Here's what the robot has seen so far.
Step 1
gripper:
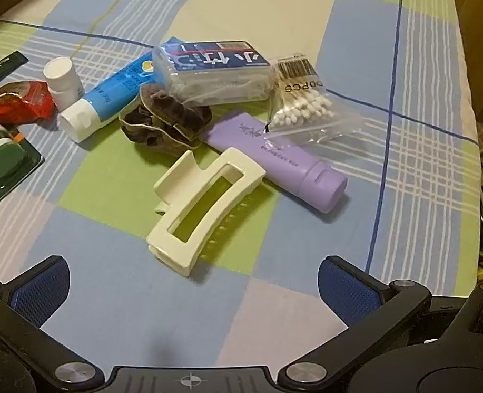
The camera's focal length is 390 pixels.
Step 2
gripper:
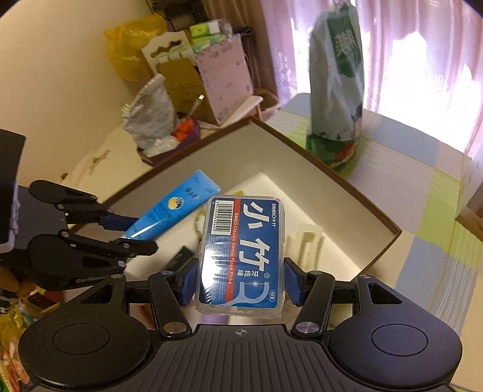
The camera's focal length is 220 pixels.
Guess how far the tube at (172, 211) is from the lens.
It's roughly 0.234 m from the lens.
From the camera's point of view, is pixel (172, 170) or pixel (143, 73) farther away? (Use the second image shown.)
Pixel (143, 73) is further.
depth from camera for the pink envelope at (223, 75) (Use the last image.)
Around 0.983 m.
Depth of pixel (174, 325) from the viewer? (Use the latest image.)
About 0.059 m.
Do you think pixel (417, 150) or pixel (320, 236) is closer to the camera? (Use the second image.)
Pixel (320, 236), it seems.
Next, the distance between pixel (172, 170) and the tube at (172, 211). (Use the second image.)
approx 0.080 m
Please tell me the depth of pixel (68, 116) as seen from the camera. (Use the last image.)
Approximately 1.025 m.
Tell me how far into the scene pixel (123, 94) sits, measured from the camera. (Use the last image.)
That's 1.242 m.
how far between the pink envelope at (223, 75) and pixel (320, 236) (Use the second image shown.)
Roughly 1.015 m.
